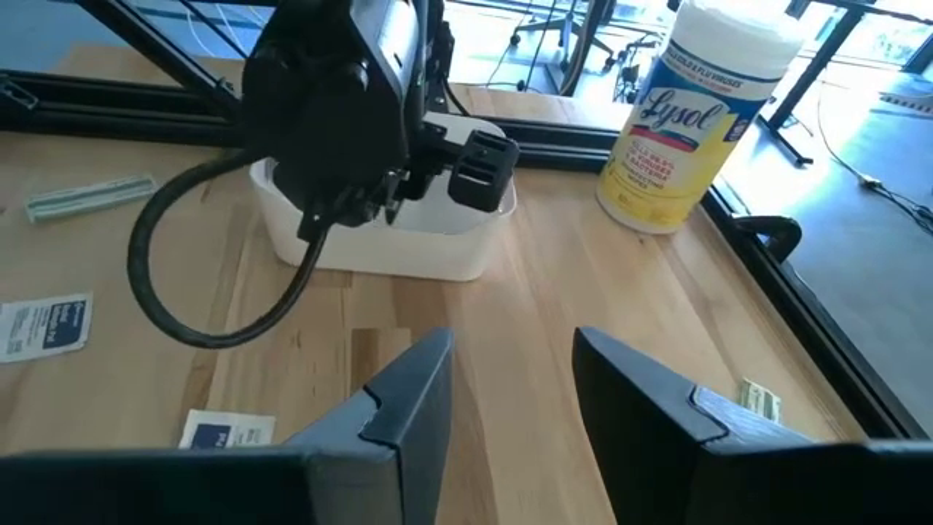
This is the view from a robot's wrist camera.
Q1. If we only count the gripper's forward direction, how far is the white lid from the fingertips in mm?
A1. 314 mm

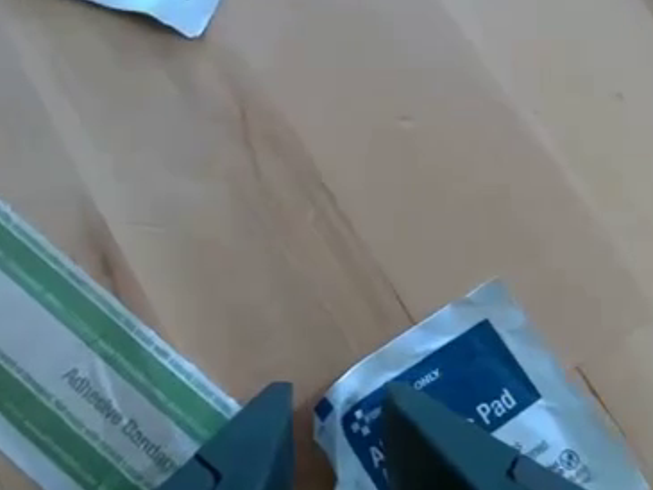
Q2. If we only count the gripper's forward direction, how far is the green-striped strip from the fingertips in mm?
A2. 7 mm

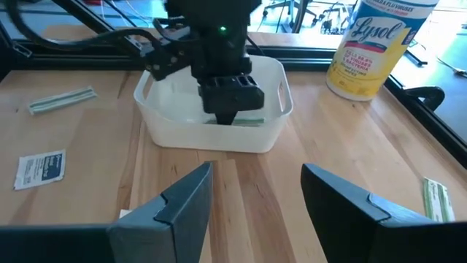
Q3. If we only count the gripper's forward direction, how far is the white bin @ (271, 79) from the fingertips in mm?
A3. 309 mm

